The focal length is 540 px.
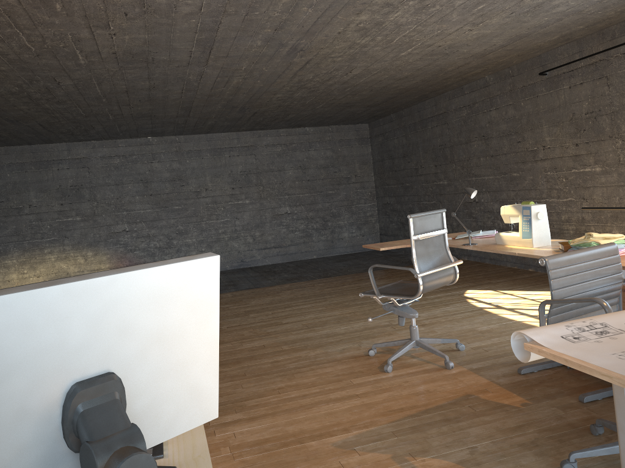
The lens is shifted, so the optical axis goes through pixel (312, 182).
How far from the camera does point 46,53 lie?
424 centimetres

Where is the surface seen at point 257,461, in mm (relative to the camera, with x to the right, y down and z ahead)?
(-253, 1297, 2493)

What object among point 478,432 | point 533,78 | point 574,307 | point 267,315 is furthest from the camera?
point 533,78

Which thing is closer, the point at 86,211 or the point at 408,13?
the point at 408,13

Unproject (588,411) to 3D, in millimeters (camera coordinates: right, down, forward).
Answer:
(1367, 1139, 2666)

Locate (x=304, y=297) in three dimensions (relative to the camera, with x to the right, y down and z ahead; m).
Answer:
(-0.10, 1.36, 6.34)

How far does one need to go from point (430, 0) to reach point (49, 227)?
26.1 feet

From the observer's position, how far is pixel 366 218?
11.0m

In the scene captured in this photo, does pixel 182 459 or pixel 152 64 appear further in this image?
pixel 152 64

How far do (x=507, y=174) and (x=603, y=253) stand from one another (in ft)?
15.3

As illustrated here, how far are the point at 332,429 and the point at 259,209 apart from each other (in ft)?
25.4

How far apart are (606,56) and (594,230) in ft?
5.77

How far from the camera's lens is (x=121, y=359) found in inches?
33.5

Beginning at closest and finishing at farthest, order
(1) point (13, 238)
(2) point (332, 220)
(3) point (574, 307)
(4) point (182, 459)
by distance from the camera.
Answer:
(4) point (182, 459) → (3) point (574, 307) → (1) point (13, 238) → (2) point (332, 220)

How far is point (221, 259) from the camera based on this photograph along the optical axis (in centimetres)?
1012

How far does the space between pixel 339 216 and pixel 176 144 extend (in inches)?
136

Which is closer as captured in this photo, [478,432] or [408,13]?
[478,432]

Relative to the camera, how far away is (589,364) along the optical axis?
1.30 meters

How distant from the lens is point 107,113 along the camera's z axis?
7074mm

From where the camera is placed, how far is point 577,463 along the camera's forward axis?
84.1 inches

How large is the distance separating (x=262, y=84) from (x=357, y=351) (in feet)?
11.1

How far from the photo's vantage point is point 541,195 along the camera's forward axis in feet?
20.6

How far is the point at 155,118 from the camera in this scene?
25.7ft
